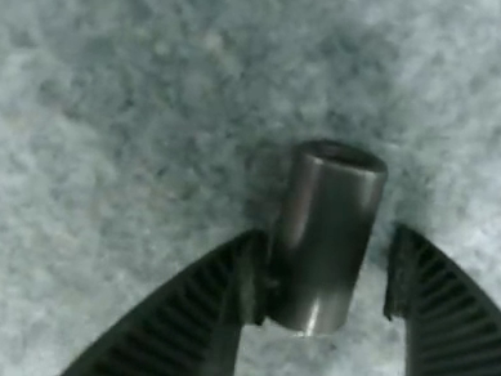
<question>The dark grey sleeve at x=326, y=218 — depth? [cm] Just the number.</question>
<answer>10</answer>
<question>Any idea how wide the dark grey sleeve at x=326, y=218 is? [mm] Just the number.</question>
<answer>17</answer>
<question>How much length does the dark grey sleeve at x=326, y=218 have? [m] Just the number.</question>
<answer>0.04</answer>
